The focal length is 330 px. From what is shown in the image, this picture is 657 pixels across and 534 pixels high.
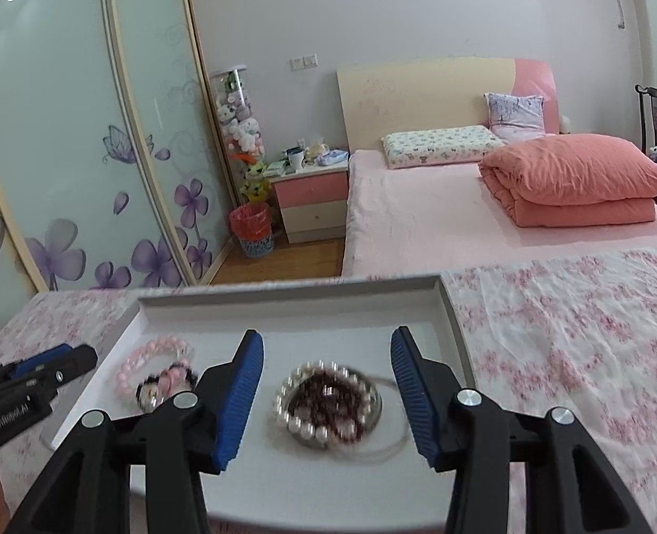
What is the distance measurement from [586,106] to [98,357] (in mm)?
2853

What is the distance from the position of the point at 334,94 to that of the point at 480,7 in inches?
46.71

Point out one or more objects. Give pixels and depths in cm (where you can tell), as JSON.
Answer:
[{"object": "pink floral cloth", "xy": [621, 334]}, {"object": "grey tray", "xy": [451, 323], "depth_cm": 23.7}, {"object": "dark red bead string", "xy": [334, 397]}, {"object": "pink bead bracelet", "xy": [143, 360]}, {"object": "pearl bracelet", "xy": [300, 421]}]

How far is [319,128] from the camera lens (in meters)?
2.021

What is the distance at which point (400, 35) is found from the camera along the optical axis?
163.3 cm

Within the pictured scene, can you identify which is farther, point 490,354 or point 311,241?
point 311,241

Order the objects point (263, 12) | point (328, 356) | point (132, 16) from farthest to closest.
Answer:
point (263, 12), point (132, 16), point (328, 356)

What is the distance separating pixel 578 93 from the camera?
63.13 inches

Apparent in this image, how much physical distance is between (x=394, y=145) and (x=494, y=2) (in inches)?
51.44

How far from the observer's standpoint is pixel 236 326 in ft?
1.022

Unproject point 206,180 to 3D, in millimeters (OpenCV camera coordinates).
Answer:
(-773, -543, 1917)

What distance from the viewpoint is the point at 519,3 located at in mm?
1357

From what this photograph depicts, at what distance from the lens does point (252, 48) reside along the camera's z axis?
1.753 metres

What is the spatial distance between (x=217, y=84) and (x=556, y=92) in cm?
228.0

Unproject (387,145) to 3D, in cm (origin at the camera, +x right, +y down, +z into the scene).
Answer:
(32.9, -67.5, 172.2)

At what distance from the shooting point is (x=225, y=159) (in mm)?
2131

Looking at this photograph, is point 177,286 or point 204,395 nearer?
point 204,395

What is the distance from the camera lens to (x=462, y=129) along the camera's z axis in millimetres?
1724
